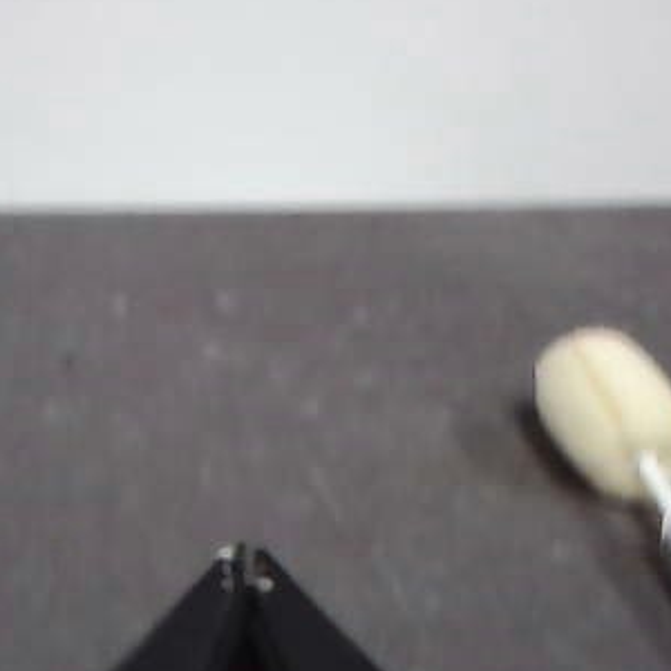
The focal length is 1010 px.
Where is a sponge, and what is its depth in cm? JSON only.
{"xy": [609, 405], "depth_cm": 41.3}
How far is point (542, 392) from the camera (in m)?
0.449
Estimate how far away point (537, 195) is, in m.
0.810
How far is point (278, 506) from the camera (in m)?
0.415
